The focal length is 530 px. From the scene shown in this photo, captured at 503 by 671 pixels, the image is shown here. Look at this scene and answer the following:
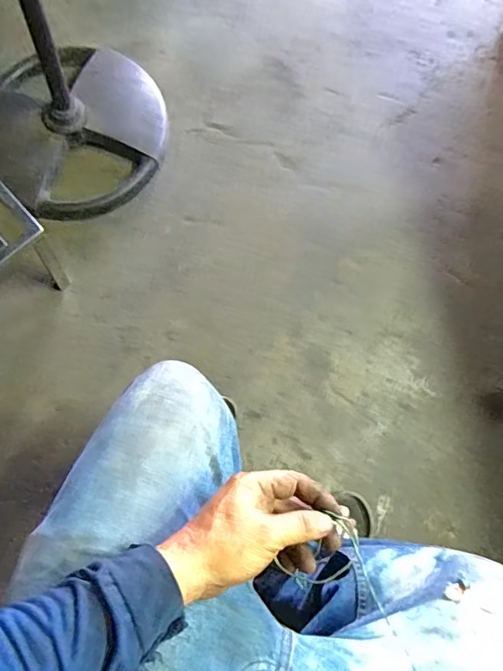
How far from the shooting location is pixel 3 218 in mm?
1181

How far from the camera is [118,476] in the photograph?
44.7 centimetres

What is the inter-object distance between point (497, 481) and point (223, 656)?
85.9 cm

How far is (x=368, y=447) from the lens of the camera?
1.05 metres

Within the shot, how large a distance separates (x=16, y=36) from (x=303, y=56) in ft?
2.23

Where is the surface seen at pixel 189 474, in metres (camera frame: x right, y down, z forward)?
(-0.056, 0.127, 0.467)

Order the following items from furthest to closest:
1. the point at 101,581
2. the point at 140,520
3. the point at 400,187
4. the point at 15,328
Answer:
the point at 400,187 > the point at 15,328 > the point at 140,520 > the point at 101,581

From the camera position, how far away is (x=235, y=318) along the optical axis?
113.9 cm

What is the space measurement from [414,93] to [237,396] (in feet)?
2.66

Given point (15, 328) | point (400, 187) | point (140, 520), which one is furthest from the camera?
point (400, 187)

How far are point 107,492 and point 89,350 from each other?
68.1cm

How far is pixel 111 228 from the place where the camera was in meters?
1.18

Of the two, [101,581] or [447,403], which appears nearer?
[101,581]

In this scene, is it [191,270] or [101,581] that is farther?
[191,270]

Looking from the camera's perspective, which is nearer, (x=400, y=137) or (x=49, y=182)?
(x=49, y=182)

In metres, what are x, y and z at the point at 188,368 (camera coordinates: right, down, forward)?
(-0.067, 0.038, 0.559)

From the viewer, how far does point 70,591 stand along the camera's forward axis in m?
0.34

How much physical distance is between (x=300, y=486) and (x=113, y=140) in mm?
999

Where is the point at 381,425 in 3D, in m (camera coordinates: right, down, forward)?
(0.251, 0.183, 1.067)

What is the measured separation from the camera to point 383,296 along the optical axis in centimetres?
118.0

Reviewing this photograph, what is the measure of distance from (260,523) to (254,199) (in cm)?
94.3

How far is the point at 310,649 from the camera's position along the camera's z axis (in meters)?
0.42

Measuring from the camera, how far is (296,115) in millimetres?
1305
